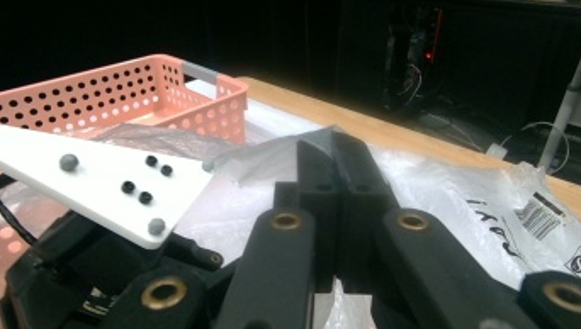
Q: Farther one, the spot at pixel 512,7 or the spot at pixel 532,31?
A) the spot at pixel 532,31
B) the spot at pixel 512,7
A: A) the spot at pixel 532,31
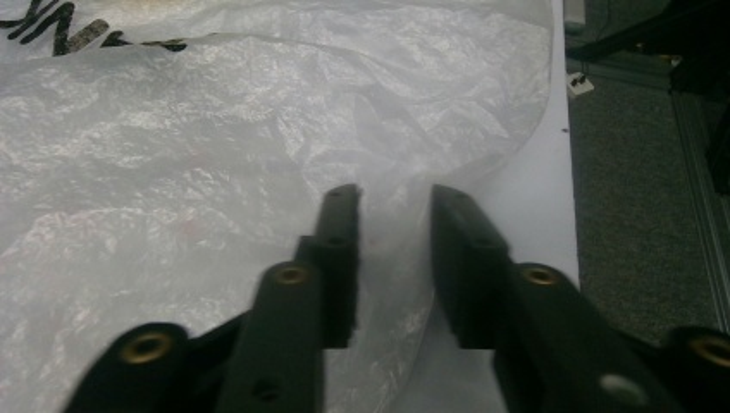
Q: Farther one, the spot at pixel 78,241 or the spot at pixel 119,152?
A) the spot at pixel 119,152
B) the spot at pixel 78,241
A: A) the spot at pixel 119,152
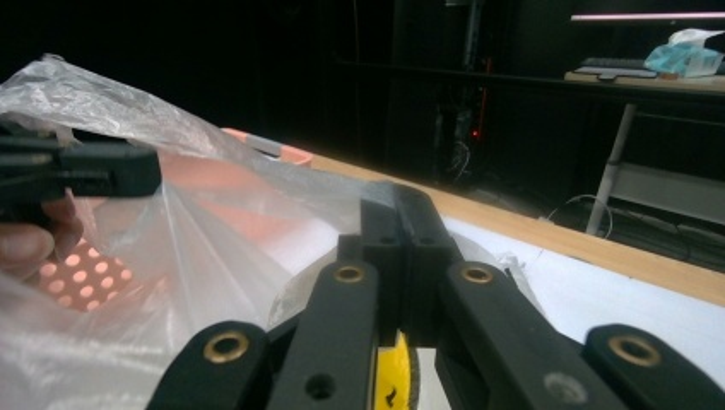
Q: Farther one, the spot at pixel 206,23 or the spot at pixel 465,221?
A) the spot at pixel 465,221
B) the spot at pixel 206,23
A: B) the spot at pixel 206,23
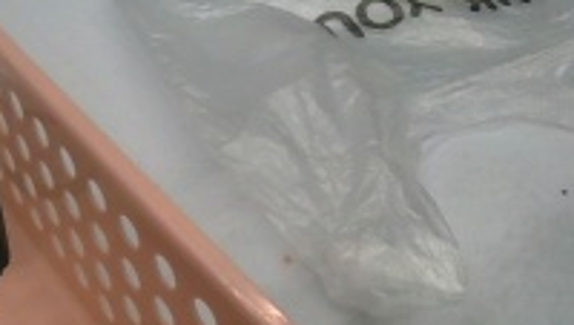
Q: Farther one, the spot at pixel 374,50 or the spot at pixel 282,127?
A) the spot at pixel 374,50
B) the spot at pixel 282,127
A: A) the spot at pixel 374,50
